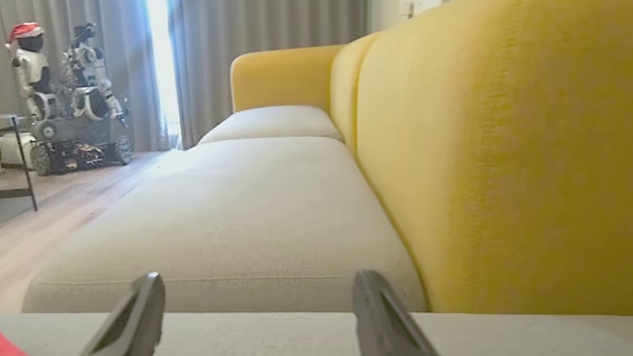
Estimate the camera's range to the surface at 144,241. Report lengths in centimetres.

Roughly 65.7cm.

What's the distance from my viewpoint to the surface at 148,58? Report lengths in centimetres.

About 367.6cm from the camera.

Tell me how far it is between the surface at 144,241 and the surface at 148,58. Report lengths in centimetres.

Straight line: 335.7cm.

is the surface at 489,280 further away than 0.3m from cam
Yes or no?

yes

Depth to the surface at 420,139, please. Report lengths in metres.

Close to 0.708m.

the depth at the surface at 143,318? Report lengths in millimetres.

86mm, roughly.

